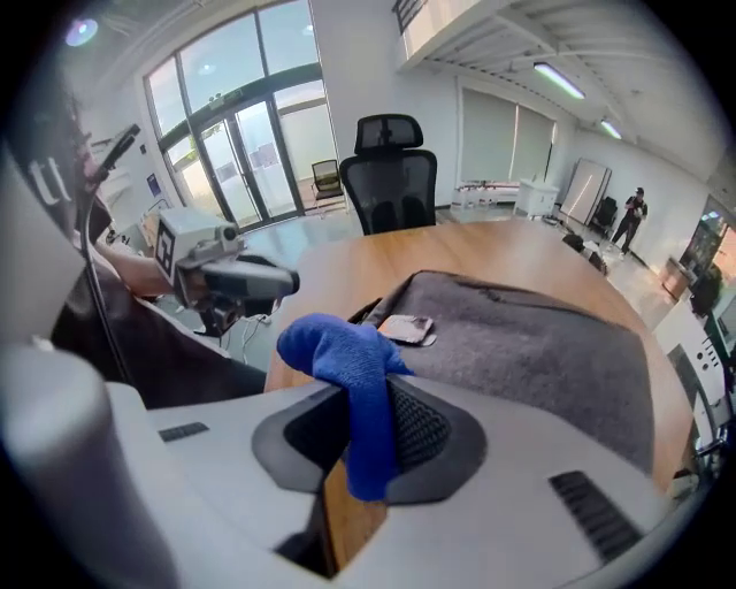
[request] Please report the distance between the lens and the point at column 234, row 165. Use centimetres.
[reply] ~248.2 centimetres.
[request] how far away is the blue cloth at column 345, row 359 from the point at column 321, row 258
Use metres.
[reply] ~0.474 metres.
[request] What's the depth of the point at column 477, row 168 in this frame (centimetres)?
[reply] ~303.3 centimetres.
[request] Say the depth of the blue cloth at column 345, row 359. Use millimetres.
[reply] ~93 millimetres.
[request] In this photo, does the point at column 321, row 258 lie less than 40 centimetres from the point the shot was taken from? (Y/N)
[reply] N.
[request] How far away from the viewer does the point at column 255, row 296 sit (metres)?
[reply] ~0.156 metres.
